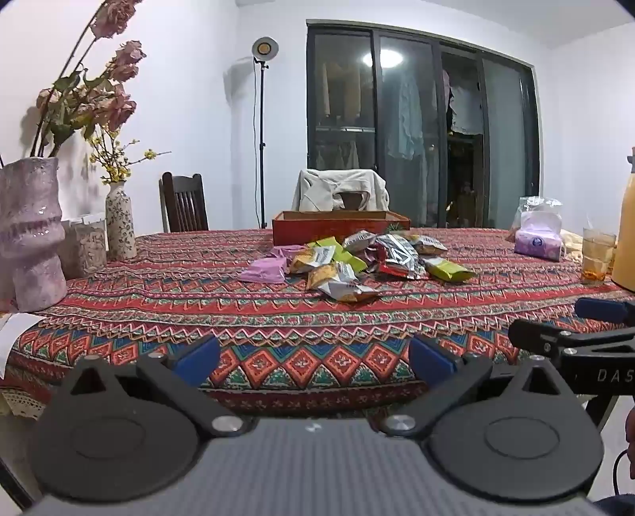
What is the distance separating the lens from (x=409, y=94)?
217.2 cm

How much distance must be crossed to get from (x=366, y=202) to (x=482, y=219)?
5.068 feet

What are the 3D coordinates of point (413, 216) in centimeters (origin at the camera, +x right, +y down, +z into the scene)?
(85.7, -41.9, 245.5)

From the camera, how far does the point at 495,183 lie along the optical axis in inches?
93.12

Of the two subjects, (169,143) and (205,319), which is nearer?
(205,319)

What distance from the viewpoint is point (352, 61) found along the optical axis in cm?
208.4

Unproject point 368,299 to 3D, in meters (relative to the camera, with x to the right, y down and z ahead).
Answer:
(0.073, 0.046, 0.399)

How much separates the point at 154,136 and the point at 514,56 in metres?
3.227

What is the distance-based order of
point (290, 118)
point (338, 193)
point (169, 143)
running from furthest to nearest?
point (290, 118) → point (338, 193) → point (169, 143)

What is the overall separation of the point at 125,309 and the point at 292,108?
215.6 centimetres

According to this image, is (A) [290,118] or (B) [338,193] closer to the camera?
(B) [338,193]

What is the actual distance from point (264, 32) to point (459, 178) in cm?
219.9

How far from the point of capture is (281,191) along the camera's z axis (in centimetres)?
224.1

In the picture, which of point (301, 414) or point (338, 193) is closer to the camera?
point (301, 414)

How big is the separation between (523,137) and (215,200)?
2.899 m

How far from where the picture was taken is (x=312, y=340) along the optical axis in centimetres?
29.4

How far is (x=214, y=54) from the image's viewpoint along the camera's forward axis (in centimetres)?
145.4

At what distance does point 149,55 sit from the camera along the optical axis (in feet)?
2.524

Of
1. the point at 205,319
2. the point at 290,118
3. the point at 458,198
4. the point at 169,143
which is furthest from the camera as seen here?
the point at 458,198

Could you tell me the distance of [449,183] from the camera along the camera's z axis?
2527mm

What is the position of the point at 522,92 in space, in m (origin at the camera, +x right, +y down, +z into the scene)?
(2.133, -1.777, 2.093)

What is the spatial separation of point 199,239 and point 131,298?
490mm

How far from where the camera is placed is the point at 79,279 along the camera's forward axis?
466 mm
